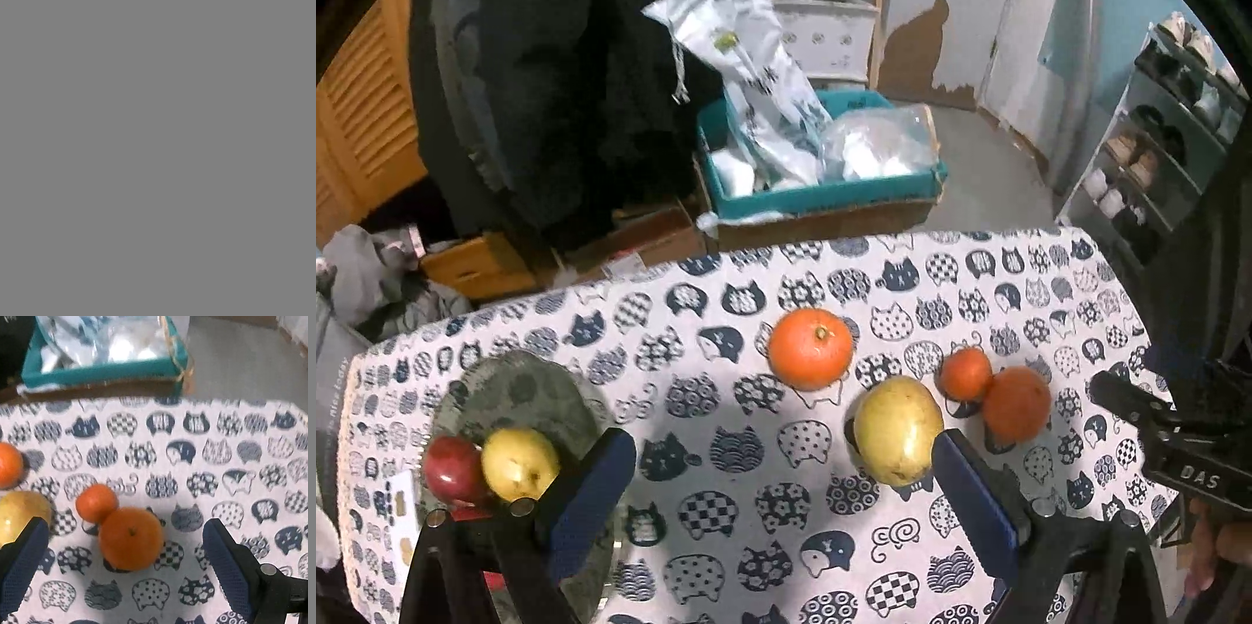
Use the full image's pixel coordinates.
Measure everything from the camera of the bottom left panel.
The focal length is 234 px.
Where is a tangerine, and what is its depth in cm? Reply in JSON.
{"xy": [95, 502], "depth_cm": 23.9}
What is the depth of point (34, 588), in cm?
22.1
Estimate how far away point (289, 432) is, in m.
0.288
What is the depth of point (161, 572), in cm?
23.0
